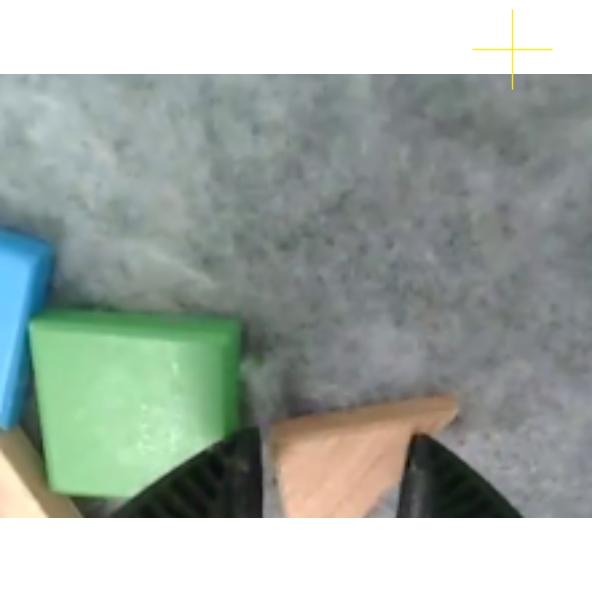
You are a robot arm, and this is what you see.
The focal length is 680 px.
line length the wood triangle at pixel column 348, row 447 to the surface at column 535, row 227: 2.0 in
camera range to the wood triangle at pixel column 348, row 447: 4.9 in
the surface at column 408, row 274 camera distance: 4.8 in
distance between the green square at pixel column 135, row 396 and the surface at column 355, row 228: 1.9 in
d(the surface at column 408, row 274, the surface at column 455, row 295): 0.4 in
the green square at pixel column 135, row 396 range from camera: 4.8 in
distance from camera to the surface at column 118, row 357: 4.7 in
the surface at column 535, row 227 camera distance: 4.6 in
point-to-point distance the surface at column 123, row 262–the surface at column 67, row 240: 0.4 in
